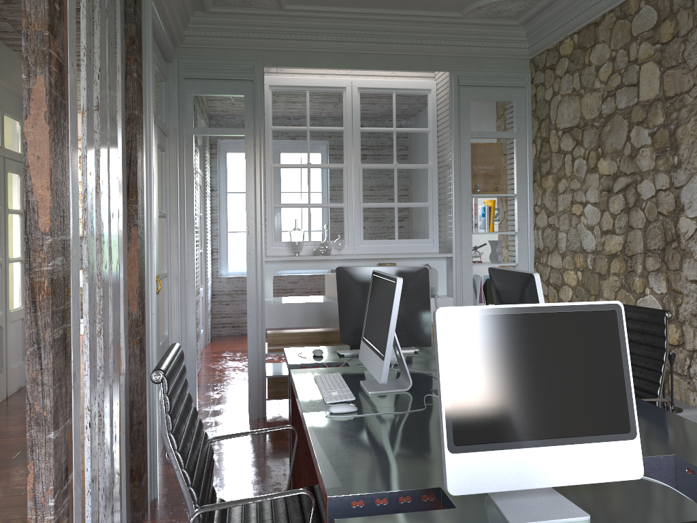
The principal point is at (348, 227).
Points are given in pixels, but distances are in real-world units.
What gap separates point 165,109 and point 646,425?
349 cm

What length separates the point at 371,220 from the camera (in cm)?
507

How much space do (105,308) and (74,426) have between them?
551 mm

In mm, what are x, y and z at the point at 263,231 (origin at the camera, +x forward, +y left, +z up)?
(4563, 647, -31)

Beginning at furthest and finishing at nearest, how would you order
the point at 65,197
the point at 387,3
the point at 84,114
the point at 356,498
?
the point at 387,3 → the point at 84,114 → the point at 65,197 → the point at 356,498

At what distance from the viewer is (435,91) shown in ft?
16.9

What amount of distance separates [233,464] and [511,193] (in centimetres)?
318

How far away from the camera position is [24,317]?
18.4ft

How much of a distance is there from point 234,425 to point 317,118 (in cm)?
249

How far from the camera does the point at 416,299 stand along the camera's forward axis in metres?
3.02

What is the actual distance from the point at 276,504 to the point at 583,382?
1.21 metres

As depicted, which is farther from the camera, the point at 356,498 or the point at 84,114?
the point at 84,114

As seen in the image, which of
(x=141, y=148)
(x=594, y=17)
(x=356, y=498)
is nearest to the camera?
(x=356, y=498)

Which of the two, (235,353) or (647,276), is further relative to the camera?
(235,353)

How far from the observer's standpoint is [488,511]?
142 cm

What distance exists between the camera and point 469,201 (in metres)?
4.83

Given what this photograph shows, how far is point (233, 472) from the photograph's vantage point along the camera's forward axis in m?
3.51

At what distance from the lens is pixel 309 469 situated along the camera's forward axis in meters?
2.88

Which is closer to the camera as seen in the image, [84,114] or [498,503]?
[498,503]

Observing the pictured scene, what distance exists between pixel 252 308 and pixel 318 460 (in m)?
2.86

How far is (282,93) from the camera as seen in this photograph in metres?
4.96

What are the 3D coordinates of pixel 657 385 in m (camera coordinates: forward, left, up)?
(2.64, -1.36, -0.69)

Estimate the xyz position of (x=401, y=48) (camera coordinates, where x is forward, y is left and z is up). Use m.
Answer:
(4.68, -0.42, 1.39)
